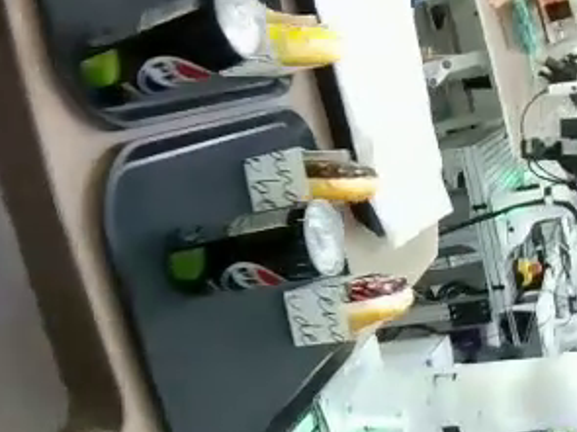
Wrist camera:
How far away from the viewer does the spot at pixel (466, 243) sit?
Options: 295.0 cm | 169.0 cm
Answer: 295.0 cm
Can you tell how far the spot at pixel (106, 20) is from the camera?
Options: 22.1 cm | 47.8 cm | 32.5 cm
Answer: 47.8 cm
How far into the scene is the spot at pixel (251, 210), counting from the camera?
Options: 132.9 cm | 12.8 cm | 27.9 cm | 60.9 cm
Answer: 60.9 cm
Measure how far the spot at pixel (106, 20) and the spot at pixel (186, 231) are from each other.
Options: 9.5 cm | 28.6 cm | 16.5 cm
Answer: 16.5 cm
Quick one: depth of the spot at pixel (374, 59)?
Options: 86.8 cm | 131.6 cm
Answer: 86.8 cm
